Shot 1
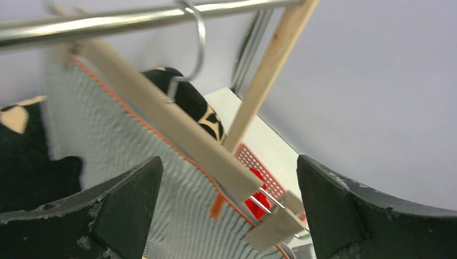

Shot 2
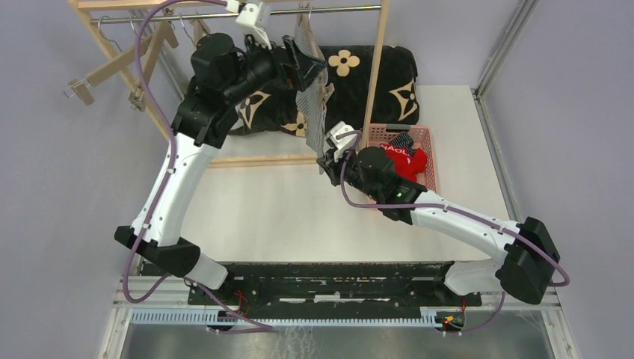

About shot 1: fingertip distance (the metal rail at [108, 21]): 0.097 metres
